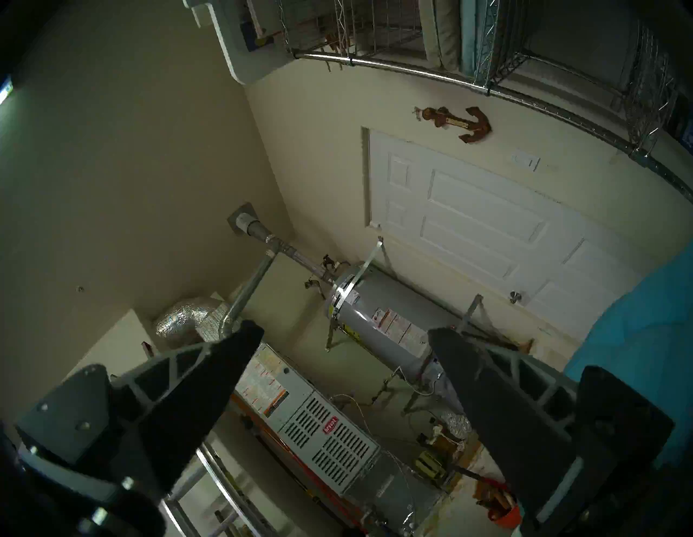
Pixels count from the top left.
Looking at the spot at column 574, row 271 and the spot at column 427, row 322, what sits nearer the lens is the spot at column 574, row 271.
The distance from the camera to the spot at column 480, row 504 is 1.07 m.
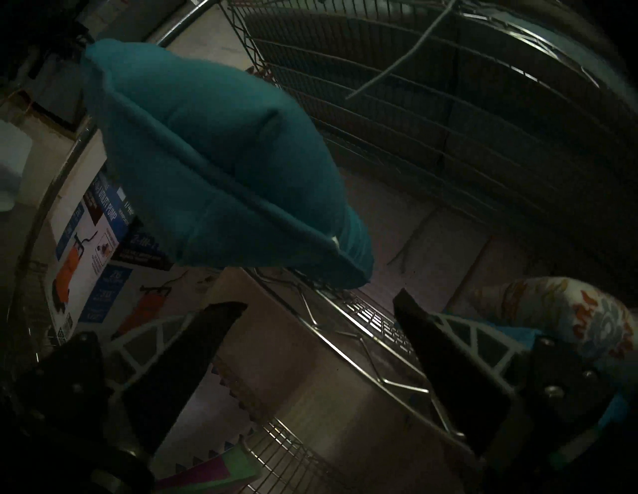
Looking at the spot at column 455, row 159 and the spot at column 460, row 308, what sits nearer the lens is the spot at column 455, row 159.
The distance from the camera to the spot at column 267, row 363 is 0.66 m.
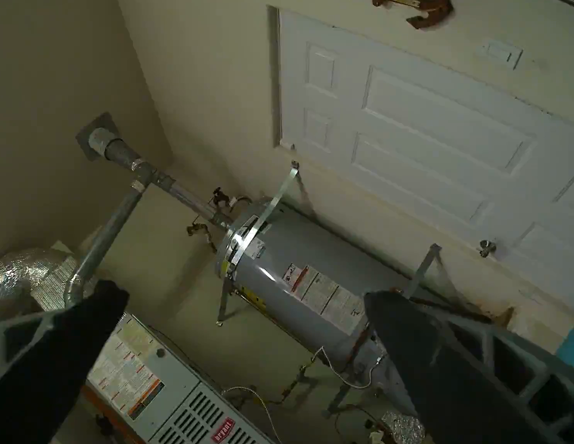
Looking at the spot at column 458, row 180 and the spot at column 98, row 43, what sits nearer the lens is the spot at column 458, row 180.
The distance from the camera to the spot at column 402, row 398 is 1.83 m.
